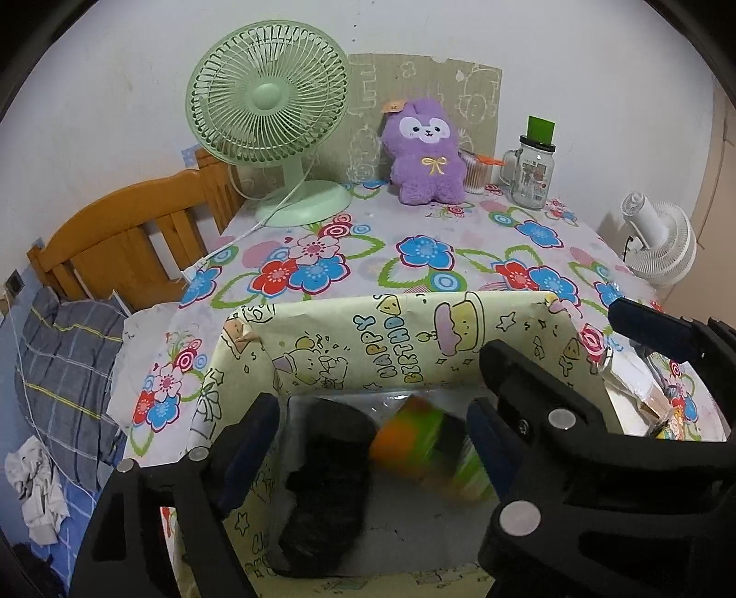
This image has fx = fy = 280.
(1) which is nearer, the surface at (339, 319) or the surface at (237, 178)
Solution: the surface at (339, 319)
(2) Based on this photo, what's the distance between the surface at (267, 319) and the surface at (211, 253)?
Solution: approximately 304 millimeters
(3) Please estimate how far the surface at (339, 319) lies from the surface at (335, 233).
Solution: approximately 275 millimeters
(4) Depth reading at the surface at (452, 211)?
Solution: approximately 435 millimeters
(5) the depth at the surface at (267, 319)?
Solution: approximately 147 millimeters
